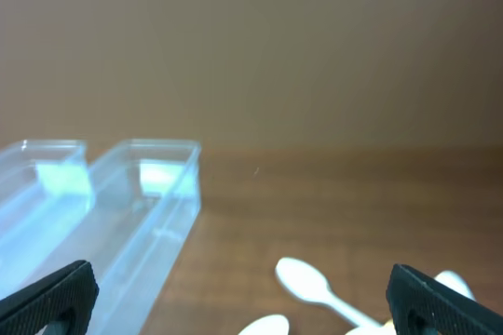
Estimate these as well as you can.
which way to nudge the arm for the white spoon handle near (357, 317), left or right Easy: right.
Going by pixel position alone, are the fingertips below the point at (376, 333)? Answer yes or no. No.
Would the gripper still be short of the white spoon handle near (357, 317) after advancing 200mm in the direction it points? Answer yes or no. No
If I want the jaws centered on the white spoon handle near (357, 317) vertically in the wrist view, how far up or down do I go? 182mm down in the wrist view.
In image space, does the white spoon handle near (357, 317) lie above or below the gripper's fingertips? The white spoon handle near (357, 317) appears below the gripper's fingertips in the shot.
